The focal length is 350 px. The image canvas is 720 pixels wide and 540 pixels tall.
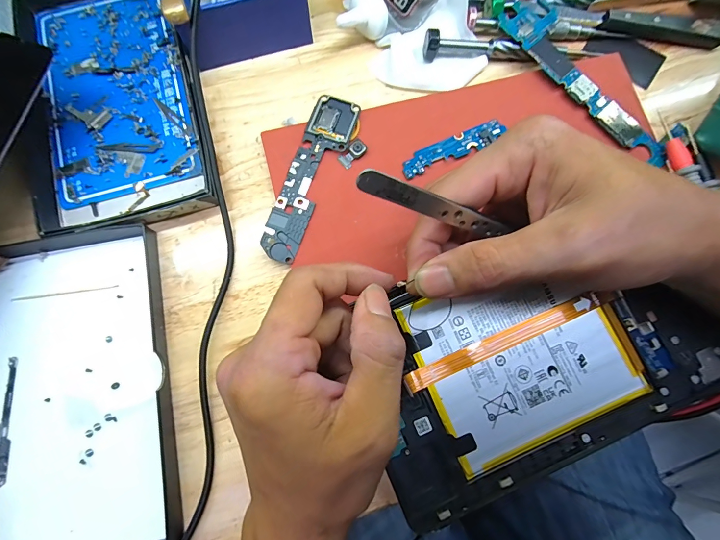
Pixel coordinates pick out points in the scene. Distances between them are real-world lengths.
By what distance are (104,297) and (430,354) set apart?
0.636 feet

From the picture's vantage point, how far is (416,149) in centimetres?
22.3

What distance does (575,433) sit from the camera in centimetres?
19.0

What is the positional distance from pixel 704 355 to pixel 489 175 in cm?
17.6

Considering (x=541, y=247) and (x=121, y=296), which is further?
(x=121, y=296)

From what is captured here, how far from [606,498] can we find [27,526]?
38.6 centimetres

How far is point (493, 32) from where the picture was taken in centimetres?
24.2

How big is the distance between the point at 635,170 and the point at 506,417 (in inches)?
5.31

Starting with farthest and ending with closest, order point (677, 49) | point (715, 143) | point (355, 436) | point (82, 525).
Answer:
point (677, 49)
point (715, 143)
point (82, 525)
point (355, 436)

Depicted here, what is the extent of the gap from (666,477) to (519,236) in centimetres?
115.9

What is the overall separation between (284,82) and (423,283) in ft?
0.579

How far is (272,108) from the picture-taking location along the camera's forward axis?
234mm

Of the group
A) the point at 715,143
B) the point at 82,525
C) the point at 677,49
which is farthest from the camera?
the point at 677,49

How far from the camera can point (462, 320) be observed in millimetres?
200

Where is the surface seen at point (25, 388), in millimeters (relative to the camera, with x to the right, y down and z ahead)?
(-190, 67, 197)

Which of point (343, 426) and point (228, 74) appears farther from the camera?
point (228, 74)

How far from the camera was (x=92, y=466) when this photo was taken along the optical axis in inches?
7.55

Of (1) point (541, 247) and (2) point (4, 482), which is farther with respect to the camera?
(2) point (4, 482)

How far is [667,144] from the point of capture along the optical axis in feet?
0.715

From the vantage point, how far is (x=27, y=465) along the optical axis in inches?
7.52

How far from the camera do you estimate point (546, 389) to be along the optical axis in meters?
0.194

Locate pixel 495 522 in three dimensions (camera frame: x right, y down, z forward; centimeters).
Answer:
(13.5, 25.1, 34.6)

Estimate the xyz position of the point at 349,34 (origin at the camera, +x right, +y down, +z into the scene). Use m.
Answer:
(-0.007, -0.167, 0.245)
